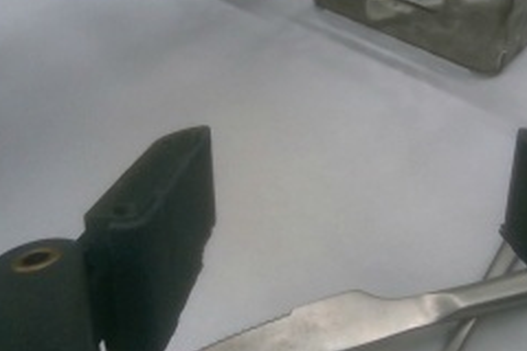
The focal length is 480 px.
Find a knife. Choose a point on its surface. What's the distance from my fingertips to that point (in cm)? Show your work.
Where the fingertips would meet: at (355, 153), depth ≈ 11.2 cm
Knife: at (337, 325), depth ≈ 16.5 cm
Forward = object depth - fingertip depth = 16.5 - 11.2 = 5.3 cm
Right of the fingertips ≈ -0.2 cm
Down from the fingertips ≈ 6.3 cm
Straight-line distance = sqrt(forward^2 + right^2 + down^2) = sqrt(5.3^2 + (-0.2)^2 + 6.3^2) = 8.2 cm
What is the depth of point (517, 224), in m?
0.10
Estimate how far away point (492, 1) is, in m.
0.24
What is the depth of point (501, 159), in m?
0.23
